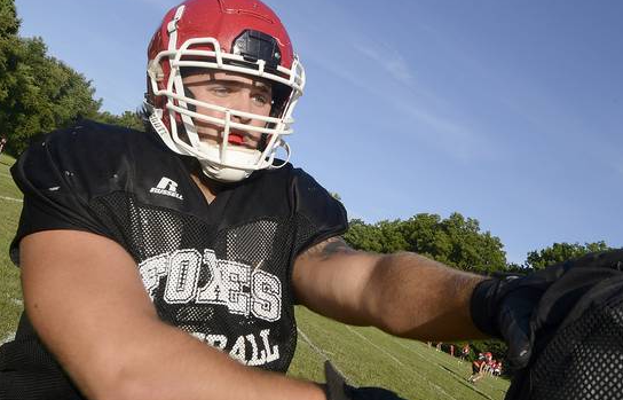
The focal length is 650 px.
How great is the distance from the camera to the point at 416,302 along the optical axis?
2081 millimetres

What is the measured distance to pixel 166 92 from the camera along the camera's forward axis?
2571 mm

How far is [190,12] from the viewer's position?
9.05 ft

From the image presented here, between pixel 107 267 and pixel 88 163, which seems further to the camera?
pixel 88 163

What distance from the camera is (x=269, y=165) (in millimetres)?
2604

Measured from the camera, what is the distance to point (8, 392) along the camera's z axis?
2.23 m

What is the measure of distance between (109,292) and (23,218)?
54cm

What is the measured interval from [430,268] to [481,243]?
232 feet

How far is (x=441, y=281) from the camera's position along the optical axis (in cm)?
202

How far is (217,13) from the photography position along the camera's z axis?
272cm

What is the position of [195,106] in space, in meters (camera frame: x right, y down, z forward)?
(-0.46, -0.38, 2.63)

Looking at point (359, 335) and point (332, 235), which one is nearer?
point (332, 235)

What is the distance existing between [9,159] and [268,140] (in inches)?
2006

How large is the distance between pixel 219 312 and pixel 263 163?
625 mm

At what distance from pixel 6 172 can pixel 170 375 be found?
106ft

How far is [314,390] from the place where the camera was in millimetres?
1787

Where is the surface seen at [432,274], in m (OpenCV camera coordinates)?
(0.39, 0.24, 2.10)

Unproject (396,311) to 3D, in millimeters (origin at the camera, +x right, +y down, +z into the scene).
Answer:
(287, 372, 2162)

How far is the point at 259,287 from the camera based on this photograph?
2390mm

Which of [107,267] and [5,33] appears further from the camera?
[5,33]

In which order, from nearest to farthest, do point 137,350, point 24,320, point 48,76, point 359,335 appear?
point 137,350 < point 24,320 < point 359,335 < point 48,76

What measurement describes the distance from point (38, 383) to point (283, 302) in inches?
34.4

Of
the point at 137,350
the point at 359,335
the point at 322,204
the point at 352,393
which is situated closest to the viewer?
the point at 137,350
